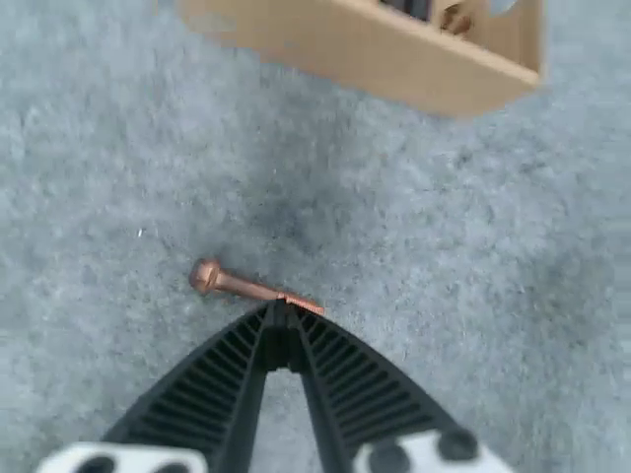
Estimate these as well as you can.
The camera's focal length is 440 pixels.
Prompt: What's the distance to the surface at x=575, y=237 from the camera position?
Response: 34.1 cm or so.

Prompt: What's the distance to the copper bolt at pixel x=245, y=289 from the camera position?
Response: 23.1 cm or so.

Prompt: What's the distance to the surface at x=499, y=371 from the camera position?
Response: 30.3 cm or so.

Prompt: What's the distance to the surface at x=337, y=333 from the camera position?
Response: 10.8 cm or so.

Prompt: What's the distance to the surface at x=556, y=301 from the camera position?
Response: 32.8 cm or so.

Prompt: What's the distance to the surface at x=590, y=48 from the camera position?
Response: 37.1 cm or so.

